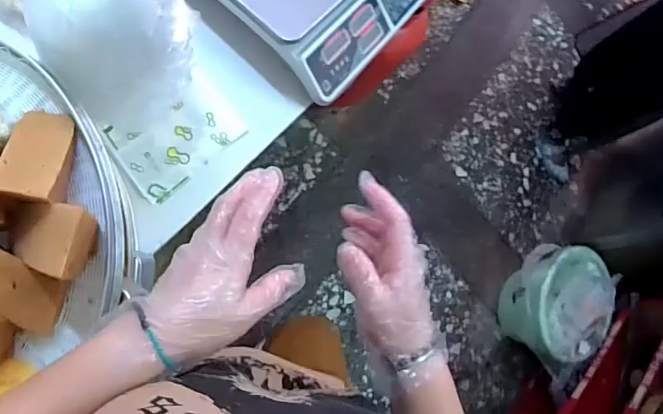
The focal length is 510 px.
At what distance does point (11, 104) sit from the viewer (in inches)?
18.22

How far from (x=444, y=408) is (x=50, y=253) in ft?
1.20

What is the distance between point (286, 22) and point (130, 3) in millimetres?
300

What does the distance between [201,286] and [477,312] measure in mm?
1462

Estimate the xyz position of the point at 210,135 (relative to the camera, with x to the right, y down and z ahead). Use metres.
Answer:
(-0.176, -0.105, 0.717)

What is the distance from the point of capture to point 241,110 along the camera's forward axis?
73.8 centimetres

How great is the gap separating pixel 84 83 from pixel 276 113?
1.070 ft

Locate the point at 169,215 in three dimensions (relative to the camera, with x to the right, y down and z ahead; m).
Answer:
(-0.229, 0.014, 0.693)

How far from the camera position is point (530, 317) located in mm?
1432

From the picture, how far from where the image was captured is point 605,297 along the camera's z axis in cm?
135.5

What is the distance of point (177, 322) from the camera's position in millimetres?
330

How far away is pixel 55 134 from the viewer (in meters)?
0.45

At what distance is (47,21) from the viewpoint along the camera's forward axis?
1.353ft

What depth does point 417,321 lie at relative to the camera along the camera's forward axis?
0.41 meters

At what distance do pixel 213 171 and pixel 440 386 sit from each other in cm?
45.5

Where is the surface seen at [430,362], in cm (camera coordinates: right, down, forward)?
(8.8, 13.0, 41.2)

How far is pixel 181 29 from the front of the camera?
0.53 m
